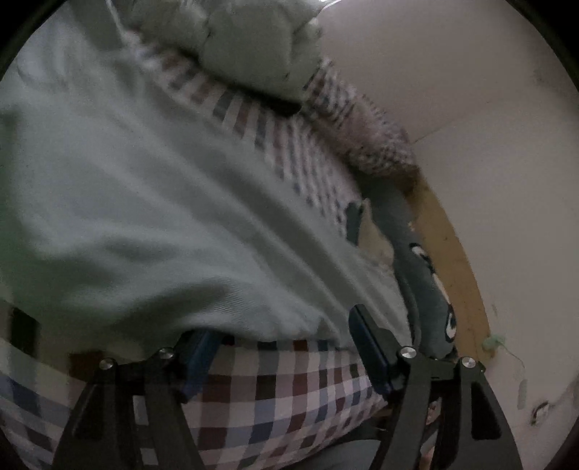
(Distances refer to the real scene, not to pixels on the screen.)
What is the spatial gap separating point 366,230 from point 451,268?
735mm

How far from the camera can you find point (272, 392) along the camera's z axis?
17.5cm

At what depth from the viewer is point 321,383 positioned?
9.22 inches

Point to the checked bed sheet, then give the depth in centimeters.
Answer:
(282, 391), 18.4 centimeters

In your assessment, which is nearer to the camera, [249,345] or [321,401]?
[249,345]

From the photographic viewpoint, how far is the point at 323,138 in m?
0.830

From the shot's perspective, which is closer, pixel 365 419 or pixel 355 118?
pixel 365 419

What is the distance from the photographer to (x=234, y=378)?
0.155 m

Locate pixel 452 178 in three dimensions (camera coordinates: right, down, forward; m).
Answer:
(1.056, -0.464, 1.066)

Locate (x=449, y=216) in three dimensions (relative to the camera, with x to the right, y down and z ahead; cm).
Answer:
(94.9, -20.6, 102.3)

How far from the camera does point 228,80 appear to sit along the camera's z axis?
1.277ft

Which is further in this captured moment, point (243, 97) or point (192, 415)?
point (243, 97)

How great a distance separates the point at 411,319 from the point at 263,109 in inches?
31.42

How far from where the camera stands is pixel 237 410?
0.473ft

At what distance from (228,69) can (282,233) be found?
14.69 inches

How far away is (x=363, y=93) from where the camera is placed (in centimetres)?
104.6

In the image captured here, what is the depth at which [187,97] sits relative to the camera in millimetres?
269

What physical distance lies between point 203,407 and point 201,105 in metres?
0.397

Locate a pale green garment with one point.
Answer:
(145, 199)
